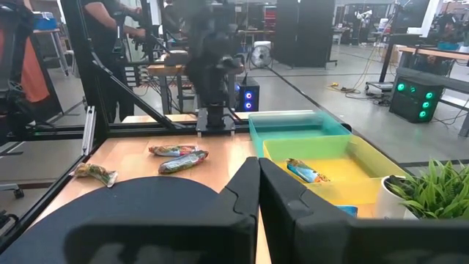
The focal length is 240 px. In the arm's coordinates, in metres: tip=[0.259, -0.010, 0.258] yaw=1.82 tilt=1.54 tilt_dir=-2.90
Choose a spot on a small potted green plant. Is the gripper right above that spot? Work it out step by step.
Small potted green plant: pixel (434, 193)
Going straight down, the gripper lands: below the image
Gap right in the image ≈ 0.264 m
Gap up in the image ≈ 0.168 m
Image right, in the arm's axes = (cos(yaw), sin(yaw)) = (cos(1.82), sin(1.82)) = (-0.247, 0.969)
Image up, in the arm's axes = (-sin(yaw), cos(yaw)) = (-0.969, -0.247)
Move = gap right × image right + gap up × image up = 0.264 × (-0.247, 0.969) + 0.168 × (-0.969, -0.247) = (-0.228, 0.214) m
Target = tip + move = (0.259, -0.010) + (-0.228, 0.214) = (0.031, 0.204) m
Length of the move = √((-0.228)² + 0.214²) = 0.313 m
Lined up (within 0.02 m)? 0.313 ≥ 0.02, so no
